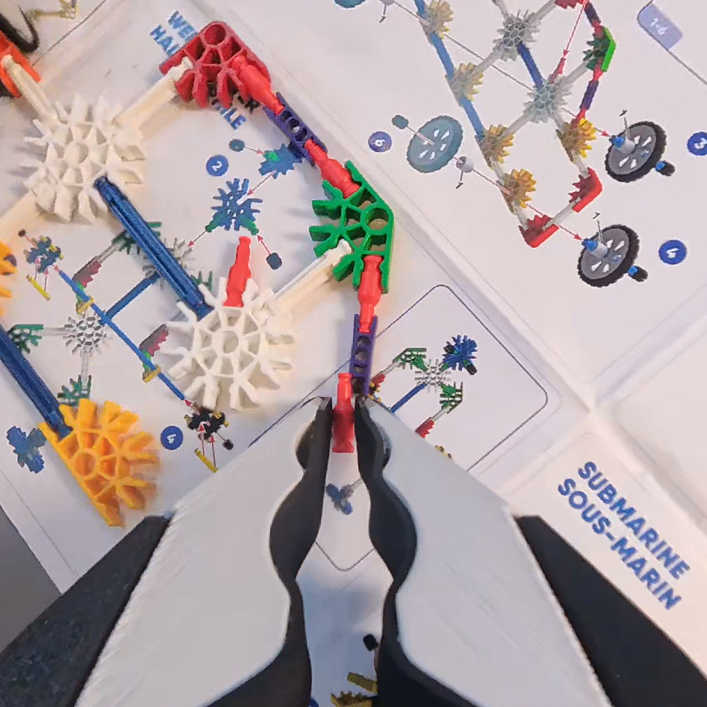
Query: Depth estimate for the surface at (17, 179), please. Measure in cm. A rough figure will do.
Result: 19 centimeters
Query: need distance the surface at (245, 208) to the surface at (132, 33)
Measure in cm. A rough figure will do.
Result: 7 centimeters
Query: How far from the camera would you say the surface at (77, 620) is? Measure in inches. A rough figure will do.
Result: 3 inches
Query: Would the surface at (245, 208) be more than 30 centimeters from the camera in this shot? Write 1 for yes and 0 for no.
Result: 0
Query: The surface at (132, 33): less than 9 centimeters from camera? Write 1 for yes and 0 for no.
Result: 0
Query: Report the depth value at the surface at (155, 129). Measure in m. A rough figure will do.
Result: 0.19 meters
